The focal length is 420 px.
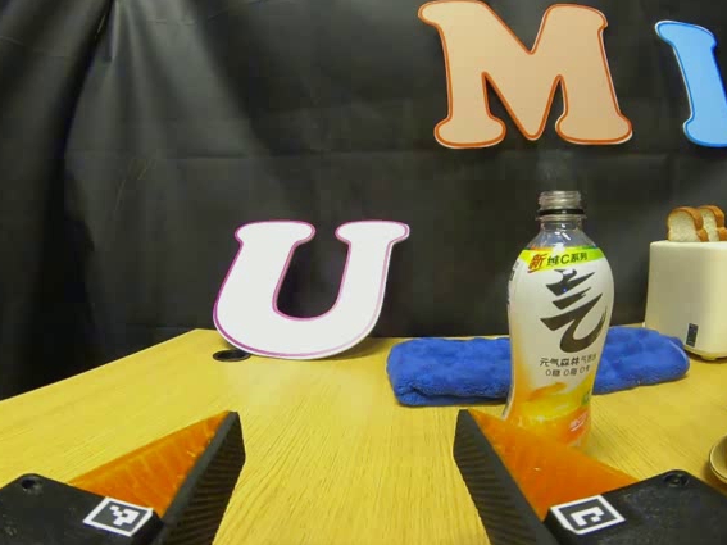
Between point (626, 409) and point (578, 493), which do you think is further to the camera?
point (626, 409)

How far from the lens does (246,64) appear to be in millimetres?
714

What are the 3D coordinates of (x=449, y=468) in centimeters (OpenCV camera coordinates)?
(6.1, 16.1, 26.1)

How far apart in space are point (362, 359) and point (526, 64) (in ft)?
2.145

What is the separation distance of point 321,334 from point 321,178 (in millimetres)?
340

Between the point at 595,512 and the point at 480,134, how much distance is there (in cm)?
71.6

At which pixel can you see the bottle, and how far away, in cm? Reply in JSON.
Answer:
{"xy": [560, 321], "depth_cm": 20.5}

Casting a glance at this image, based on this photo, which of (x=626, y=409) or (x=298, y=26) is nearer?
(x=626, y=409)

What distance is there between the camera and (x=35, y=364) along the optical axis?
1.924ft

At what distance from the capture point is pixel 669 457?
203 mm

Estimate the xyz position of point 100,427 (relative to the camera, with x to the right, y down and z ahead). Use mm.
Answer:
(-235, 166, 294)

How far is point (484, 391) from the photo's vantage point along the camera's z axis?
366 mm

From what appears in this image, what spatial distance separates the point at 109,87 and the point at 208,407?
0.760 meters

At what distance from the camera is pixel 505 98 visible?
65.1cm

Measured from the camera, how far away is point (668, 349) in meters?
0.360

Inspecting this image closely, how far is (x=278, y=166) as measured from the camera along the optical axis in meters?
0.754

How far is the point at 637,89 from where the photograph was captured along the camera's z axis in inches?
23.70
